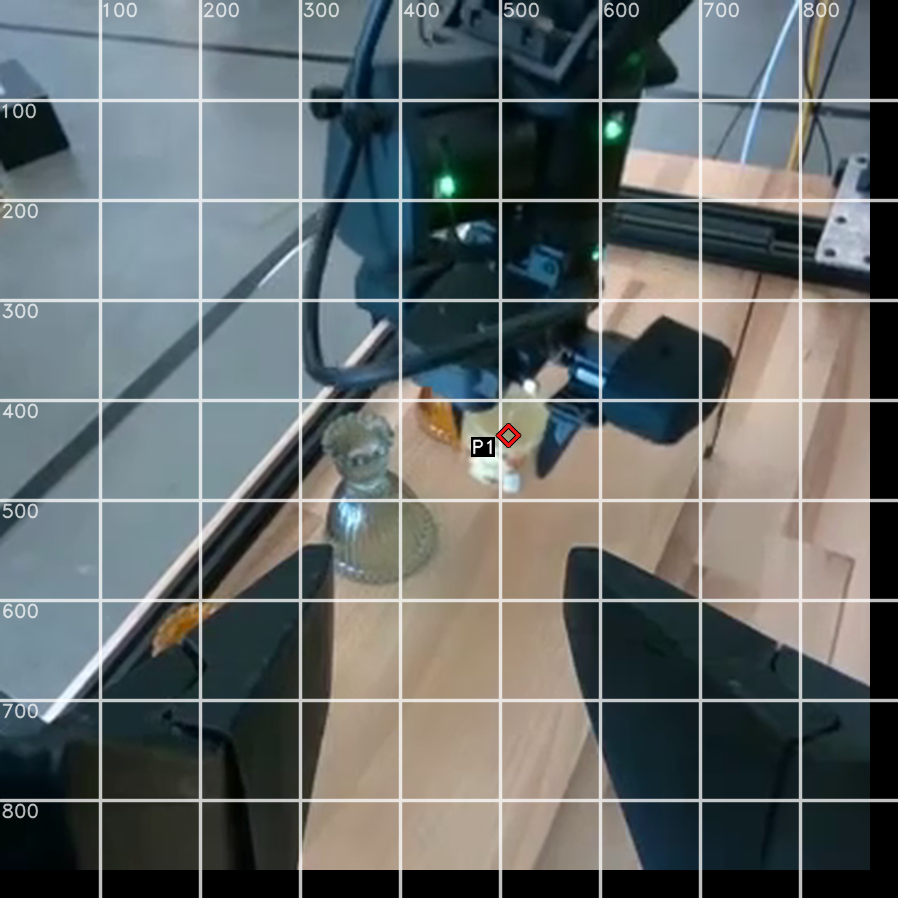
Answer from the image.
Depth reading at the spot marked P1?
419 millimetres
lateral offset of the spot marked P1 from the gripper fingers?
Right: 57 millimetres
